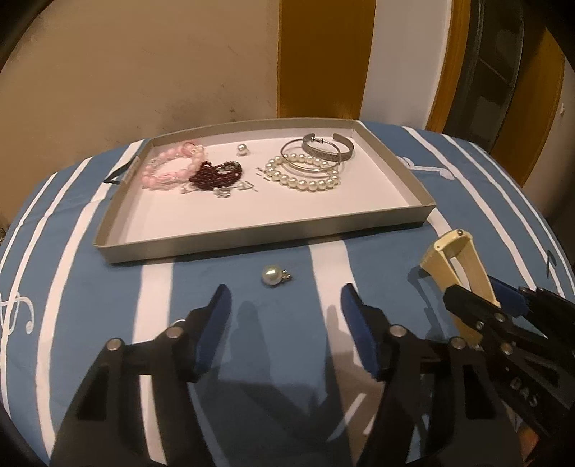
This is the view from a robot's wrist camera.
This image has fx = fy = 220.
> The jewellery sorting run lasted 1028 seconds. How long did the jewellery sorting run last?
The jewellery sorting run lasted 1028 seconds.
> Camera-to-single pearl at <242, 149> range in meters?
roughly 0.248 meters
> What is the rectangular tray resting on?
The tray is resting on a table with a striped covering.
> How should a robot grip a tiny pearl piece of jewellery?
Gently, with the fingertips
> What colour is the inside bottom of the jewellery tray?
The inside bottom of the tray is white.
